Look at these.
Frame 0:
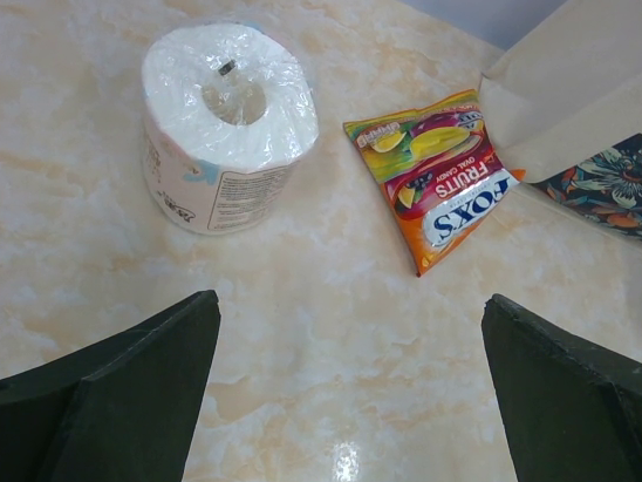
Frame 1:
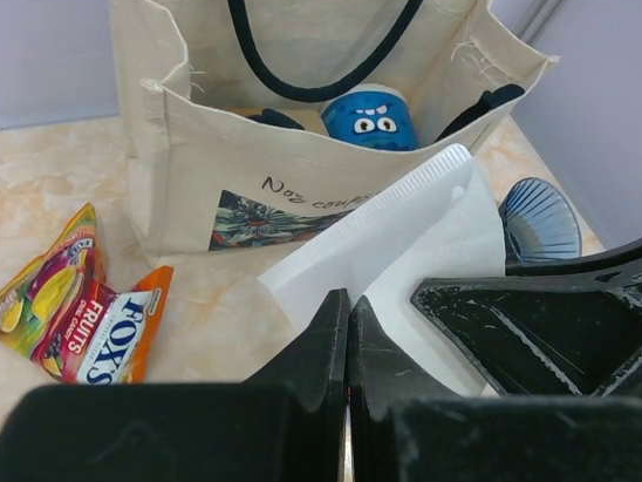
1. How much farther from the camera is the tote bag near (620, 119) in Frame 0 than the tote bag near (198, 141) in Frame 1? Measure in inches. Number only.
2.3
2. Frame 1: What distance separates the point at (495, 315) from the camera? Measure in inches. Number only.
7.1
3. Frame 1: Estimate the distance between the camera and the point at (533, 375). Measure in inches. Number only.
6.8
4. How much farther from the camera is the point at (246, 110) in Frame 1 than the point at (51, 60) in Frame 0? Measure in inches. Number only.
3.7
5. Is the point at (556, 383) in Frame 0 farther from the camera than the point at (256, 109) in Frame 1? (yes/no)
No
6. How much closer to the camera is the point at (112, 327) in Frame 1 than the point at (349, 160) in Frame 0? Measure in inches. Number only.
2.7
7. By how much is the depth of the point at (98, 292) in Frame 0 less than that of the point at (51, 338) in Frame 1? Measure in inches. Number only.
2.0
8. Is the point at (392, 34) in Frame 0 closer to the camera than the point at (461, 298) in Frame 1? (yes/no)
No
